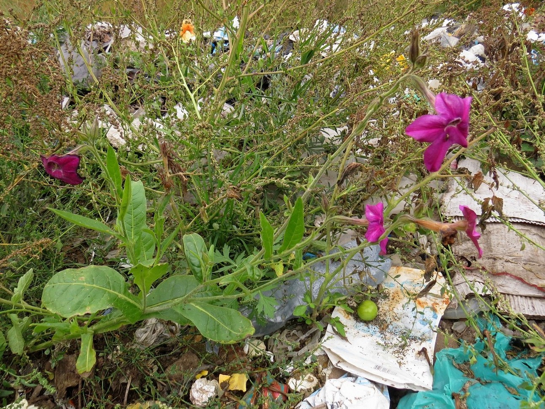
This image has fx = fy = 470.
[request] Any idea how far the torn cardboard piece near (393, 334) is from the magenta trumpet flower near (442, 128)?
[reply] 34.6 cm
[request] Ignore everything else; how wide is the torn cardboard piece near (393, 334)?
[reply] 15.8 cm
[request] open gripper how much for the magenta trumpet flower near (442, 128)?
[reply] 4.6 cm
